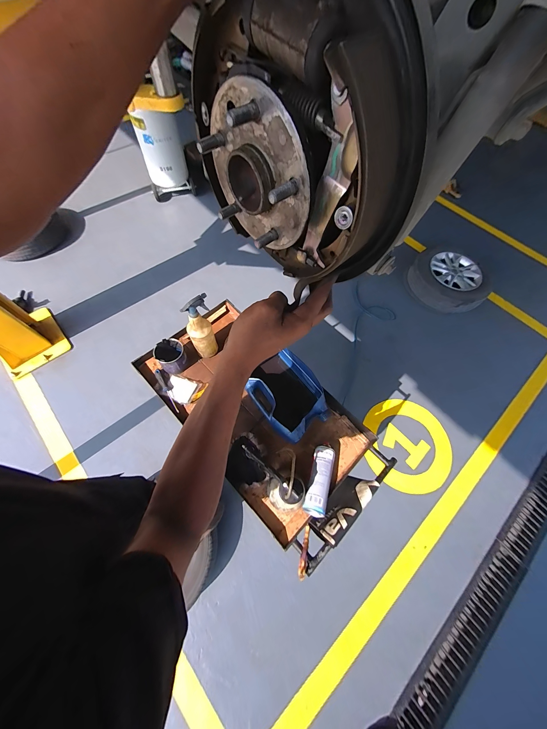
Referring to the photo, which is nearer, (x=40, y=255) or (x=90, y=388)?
(x=90, y=388)

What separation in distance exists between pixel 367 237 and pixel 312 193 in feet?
0.253

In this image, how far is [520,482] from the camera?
1.652 metres

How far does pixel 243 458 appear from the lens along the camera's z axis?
2.725 ft

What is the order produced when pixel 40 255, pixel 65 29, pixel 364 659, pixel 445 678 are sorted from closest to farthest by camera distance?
pixel 65 29, pixel 445 678, pixel 364 659, pixel 40 255

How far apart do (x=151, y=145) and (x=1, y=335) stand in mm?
1847

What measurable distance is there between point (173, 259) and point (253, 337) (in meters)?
2.307

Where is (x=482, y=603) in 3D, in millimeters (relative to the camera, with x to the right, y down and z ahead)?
(1081, 1241, 1339)

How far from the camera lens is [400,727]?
121.5cm

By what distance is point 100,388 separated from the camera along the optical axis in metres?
1.877

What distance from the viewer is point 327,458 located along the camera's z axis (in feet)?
2.649

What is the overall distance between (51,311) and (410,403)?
2701 mm

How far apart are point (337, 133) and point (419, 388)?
1.929 metres

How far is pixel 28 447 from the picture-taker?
5.629ft

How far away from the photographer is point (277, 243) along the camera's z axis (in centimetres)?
31.9

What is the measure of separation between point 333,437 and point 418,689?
148.3 cm

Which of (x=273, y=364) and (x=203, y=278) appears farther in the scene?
(x=203, y=278)

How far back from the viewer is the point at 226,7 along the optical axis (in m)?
0.218

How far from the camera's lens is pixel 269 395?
84.9cm

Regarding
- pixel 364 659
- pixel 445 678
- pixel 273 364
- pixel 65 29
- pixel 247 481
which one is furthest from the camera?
pixel 364 659

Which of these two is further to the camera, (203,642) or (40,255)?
(40,255)

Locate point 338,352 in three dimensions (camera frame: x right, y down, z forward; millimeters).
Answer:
(511, -94, 2030)

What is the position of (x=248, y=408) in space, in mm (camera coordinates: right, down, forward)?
(-89, 158, 928)
